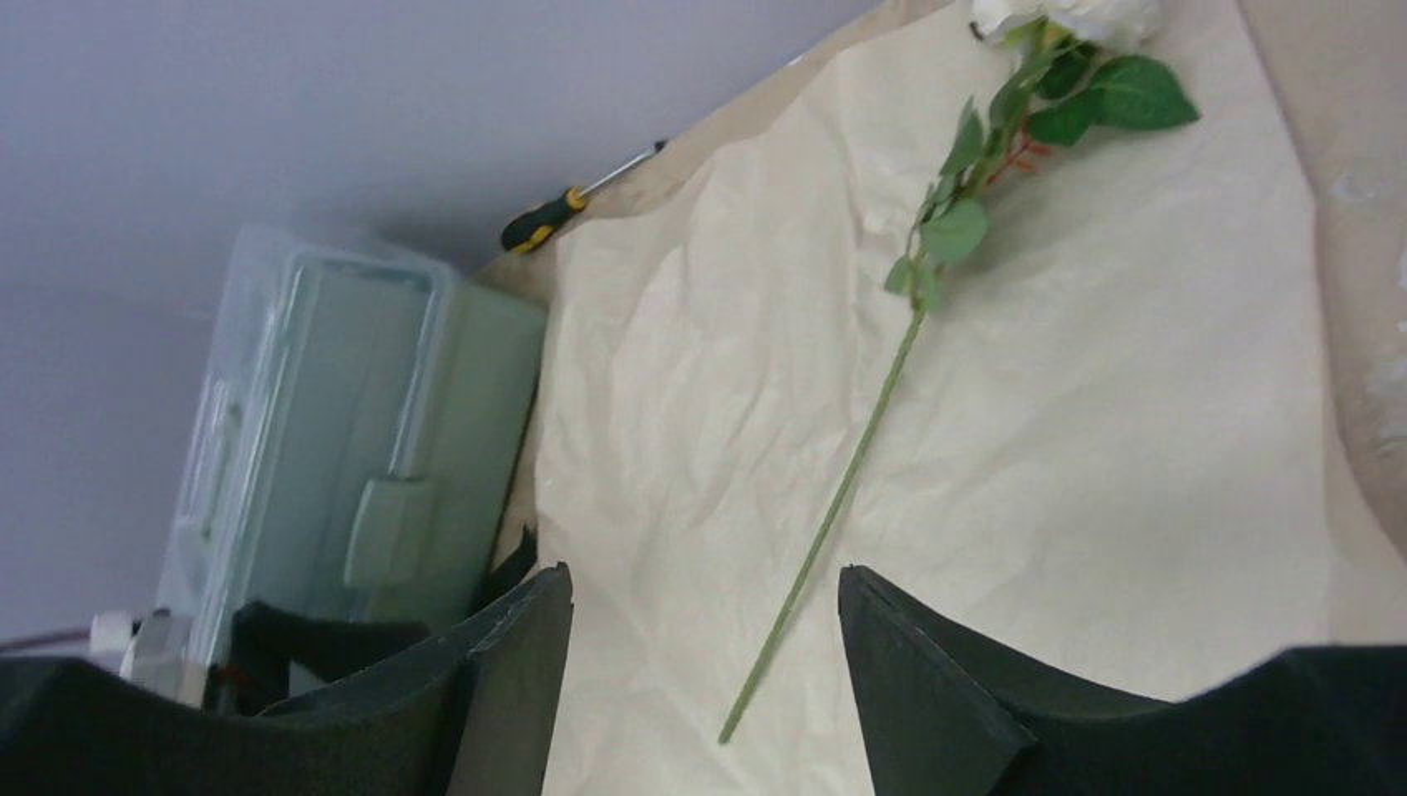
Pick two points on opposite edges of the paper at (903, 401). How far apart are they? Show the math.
Actual size: about 50.4 cm
Endpoints: (536, 493), (1320, 298)
Size in the image = sqrt((1320 - 536)^2 + (493 - 298)^2) = 808 px
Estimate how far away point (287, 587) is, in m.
0.55
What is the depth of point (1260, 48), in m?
0.30
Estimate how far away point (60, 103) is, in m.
0.49
